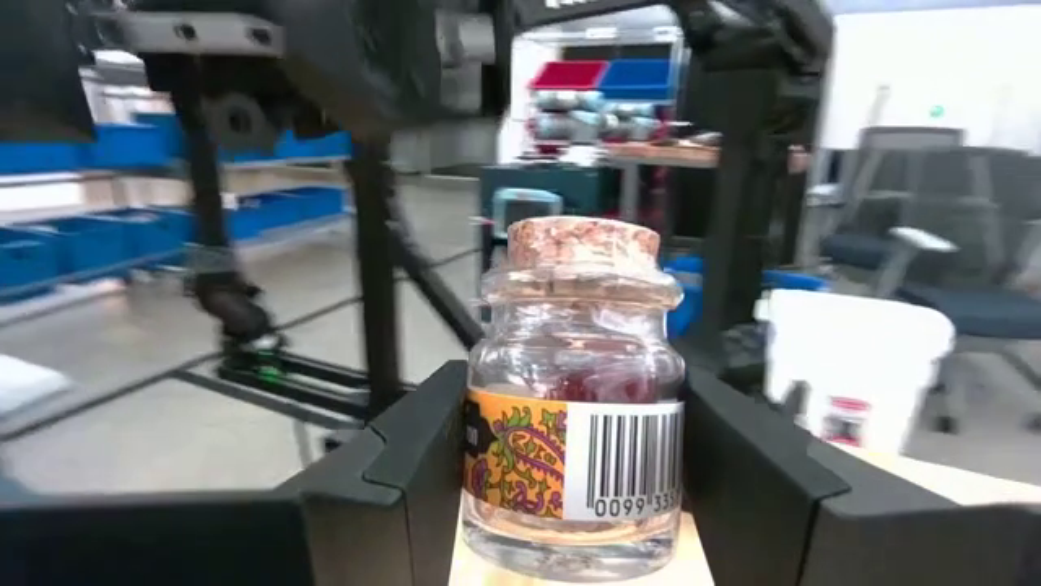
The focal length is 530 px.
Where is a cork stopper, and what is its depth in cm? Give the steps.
Position in the image: (555, 241)
Edge pixels: (507, 242), (657, 246)
Apparent span = sqrt((657 - 507)^2 + (246 - 242)^2) = 150 px
Real span: about 2.8 cm
Distance = focal length * real span / apparent span = 530 * 2.8 / 150 = 9.9 cm
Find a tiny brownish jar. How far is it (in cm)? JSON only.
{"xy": [573, 412], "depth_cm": 8.2}
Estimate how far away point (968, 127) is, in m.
3.12
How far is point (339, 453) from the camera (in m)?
0.07
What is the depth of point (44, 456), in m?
1.79
